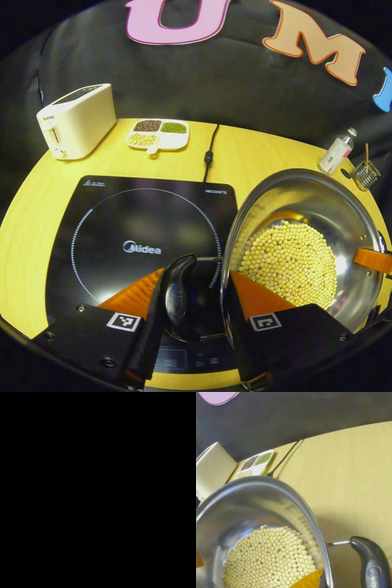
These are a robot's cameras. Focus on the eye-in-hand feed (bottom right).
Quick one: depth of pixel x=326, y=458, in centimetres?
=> 43.8
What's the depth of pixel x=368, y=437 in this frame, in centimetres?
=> 41.6
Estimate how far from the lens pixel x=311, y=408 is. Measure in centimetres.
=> 47.3
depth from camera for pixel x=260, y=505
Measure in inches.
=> 9.2
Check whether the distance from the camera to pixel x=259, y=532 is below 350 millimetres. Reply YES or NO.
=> YES.
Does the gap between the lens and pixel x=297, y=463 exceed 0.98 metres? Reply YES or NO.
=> NO.
